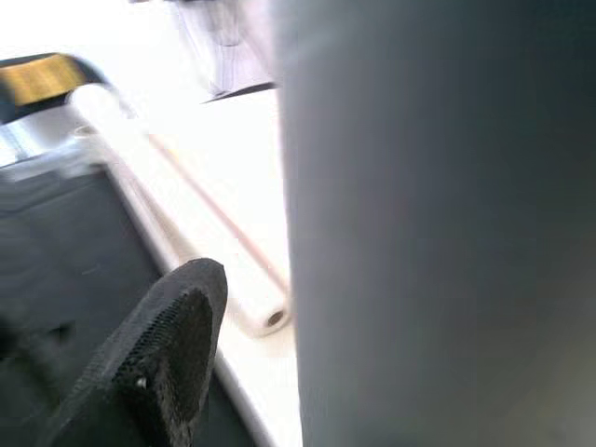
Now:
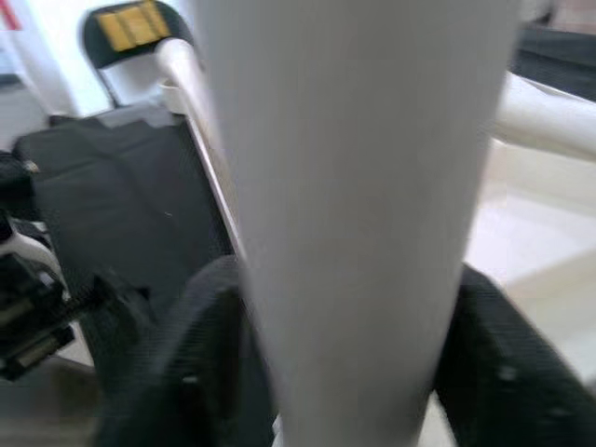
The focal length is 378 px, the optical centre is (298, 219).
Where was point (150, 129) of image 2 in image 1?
[62, 181]
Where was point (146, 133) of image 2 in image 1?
[58, 185]
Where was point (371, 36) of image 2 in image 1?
out of view
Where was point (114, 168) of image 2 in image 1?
[19, 224]
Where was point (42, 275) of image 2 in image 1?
out of view
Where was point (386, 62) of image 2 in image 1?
out of view
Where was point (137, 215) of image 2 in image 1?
[50, 274]
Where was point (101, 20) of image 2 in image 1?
[1, 75]
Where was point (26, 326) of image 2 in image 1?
out of view
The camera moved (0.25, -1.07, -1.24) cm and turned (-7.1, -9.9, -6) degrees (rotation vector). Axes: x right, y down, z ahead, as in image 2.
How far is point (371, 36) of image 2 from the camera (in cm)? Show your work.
Match in image 1: out of view, so can't triangulate
Depth ≈ 4.9 cm
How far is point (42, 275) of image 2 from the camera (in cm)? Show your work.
Match in image 1: out of view, so can't triangulate
Depth ≈ 19.9 cm
